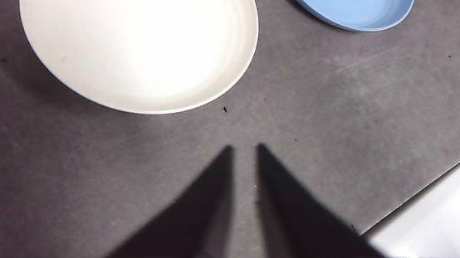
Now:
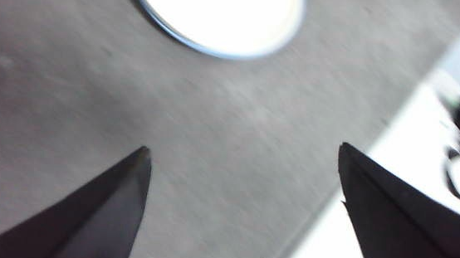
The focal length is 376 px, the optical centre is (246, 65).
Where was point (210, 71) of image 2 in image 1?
[321, 41]
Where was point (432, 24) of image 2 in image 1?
out of view
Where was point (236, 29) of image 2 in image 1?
[348, 11]
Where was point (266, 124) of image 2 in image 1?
[367, 102]
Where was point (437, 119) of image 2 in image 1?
out of view
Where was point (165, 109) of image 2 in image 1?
[279, 62]
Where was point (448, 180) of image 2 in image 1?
out of view
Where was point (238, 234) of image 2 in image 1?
[331, 192]
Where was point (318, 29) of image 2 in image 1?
[423, 31]
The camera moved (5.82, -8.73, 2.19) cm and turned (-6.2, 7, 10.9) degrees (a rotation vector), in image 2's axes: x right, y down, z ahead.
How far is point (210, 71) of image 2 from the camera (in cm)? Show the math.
Same point in image 1: (321, 41)
Lens distortion: small
Without the rotation = (321, 41) rotated by (6.2, -7, -10.9) degrees = (265, -9)
Disparity in y = -9 - 71 = -80 px
Pixels from centre = -9 - 65 = -74 px
Depth = (focal length * move down - pixels from centre * move ahead) / disparity = (376 * (-8.73) - (-74) * 2.19) / (-80) = (-3282.48 - (-162.06)) / (-80) = -3120.42 / (-80) = 39.0 cm
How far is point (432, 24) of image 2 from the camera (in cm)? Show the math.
Same point in image 1: out of view, so can't triangulate
Depth by eye: about 57.7 cm
